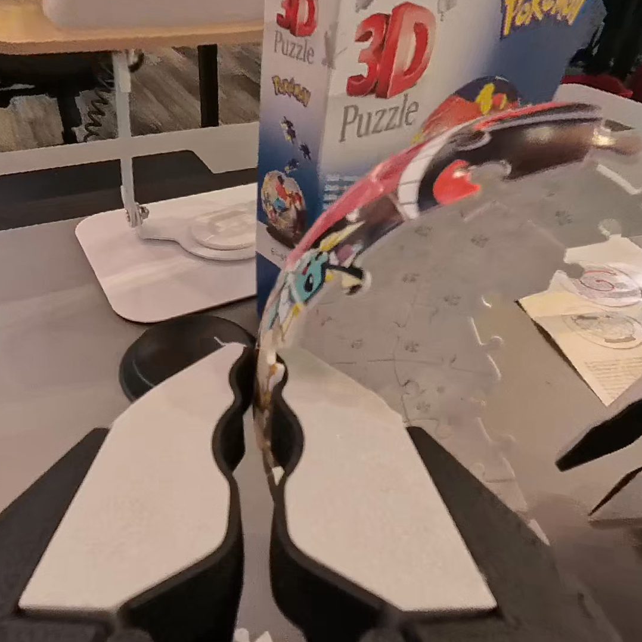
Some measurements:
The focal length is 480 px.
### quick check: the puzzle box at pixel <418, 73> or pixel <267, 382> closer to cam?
pixel <267, 382>

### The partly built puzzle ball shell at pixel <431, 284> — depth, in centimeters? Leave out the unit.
15.3

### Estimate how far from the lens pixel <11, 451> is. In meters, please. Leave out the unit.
0.225

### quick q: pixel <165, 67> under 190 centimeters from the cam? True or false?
False.

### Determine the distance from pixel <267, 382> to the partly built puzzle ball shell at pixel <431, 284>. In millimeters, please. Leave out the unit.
65

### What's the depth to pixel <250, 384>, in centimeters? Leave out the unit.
11.9

